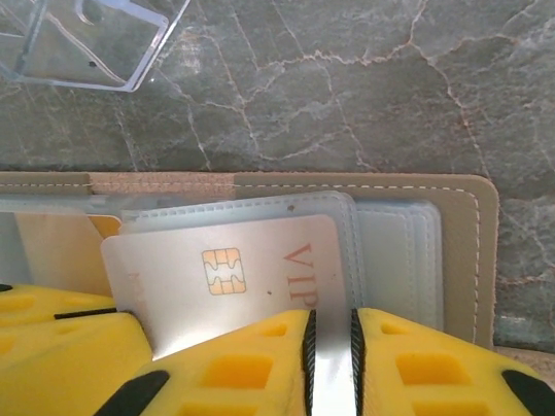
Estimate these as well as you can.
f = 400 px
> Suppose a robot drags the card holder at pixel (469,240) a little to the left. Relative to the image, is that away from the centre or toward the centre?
toward the centre
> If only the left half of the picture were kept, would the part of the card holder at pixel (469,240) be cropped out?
yes
